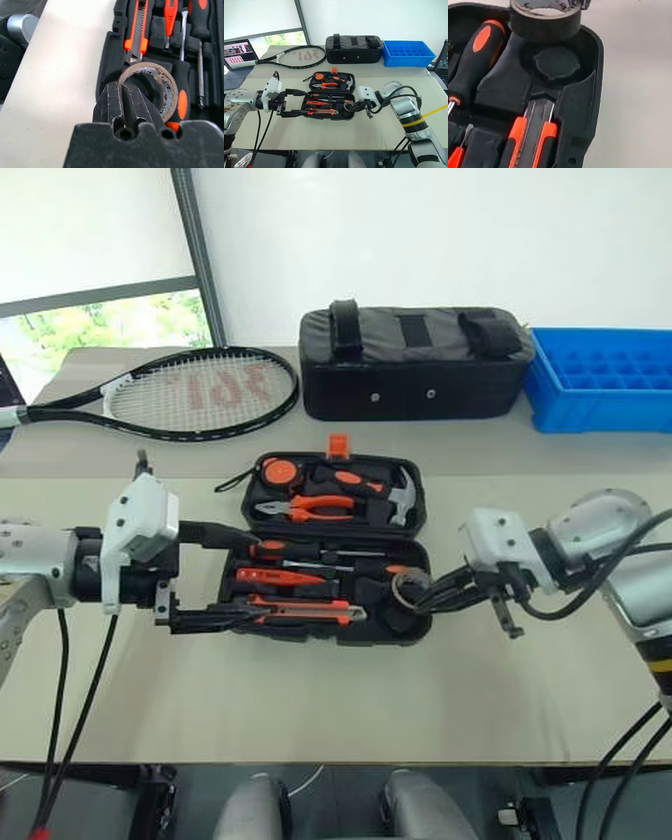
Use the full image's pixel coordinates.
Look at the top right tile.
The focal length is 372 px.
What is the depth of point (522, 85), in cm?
25.6
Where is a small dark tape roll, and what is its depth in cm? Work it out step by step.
Pixel: (545, 9)
Opposite edges: (510, 13), (580, 13)
Apparent span = 580 − 510 = 70 px
True span ≈ 5.0 cm
Depth = focal length × true span / apparent span = 372 × 5.0 / 70 = 26.6 cm
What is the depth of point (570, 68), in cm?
27.2
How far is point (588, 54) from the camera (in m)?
0.279
